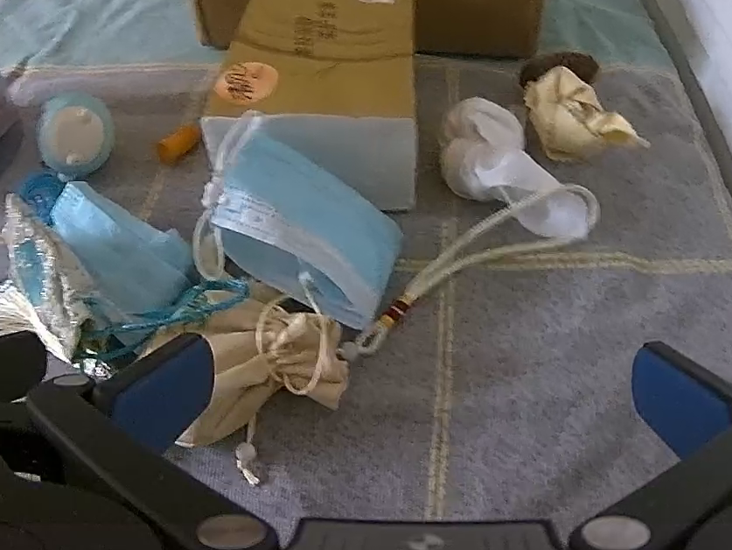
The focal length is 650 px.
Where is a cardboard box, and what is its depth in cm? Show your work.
Pixel: (318, 56)
Edges: (213, 88), (413, 96)
Size in pixels = √((413 − 213)² + (96 − 88)²) = 200 px
Real size ≈ 9.2 cm
Distance = focal length × real size / size in pixels = 650 × 9.2 / 200 = 29.9 cm
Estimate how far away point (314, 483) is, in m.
0.217
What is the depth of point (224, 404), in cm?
21.1
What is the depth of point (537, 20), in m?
0.383
